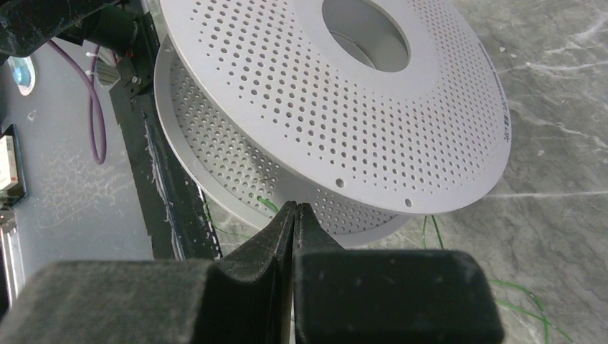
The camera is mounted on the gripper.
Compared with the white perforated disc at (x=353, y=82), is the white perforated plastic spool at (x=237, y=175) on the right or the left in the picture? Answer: left
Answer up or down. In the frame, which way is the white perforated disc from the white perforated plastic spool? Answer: up
